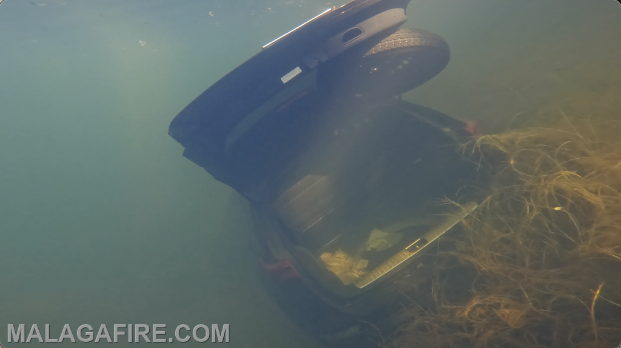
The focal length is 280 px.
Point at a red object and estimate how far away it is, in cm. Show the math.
Location: (282, 270)
Endpoints: (261, 263), (301, 276)
Apparent size = sqrt((301 - 261)^2 + (276 - 263)^2) = 42 px
Physical size ≈ 21.0 cm
Depth = focal length * physical size / apparent size = 280 * 21.0 / 42 = 140.0 cm
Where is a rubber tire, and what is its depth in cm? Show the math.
Location: (389, 66)
Endpoints: (322, 86), (447, 46)
Apparent size = sqrt((447 - 322)^2 + (86 - 46)^2) = 131 px
Physical size ≈ 62.8 cm
Depth = focal length * physical size / apparent size = 280 * 62.8 / 131 = 134.2 cm
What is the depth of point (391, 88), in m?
1.475
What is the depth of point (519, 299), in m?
1.156
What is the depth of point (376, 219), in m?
1.505
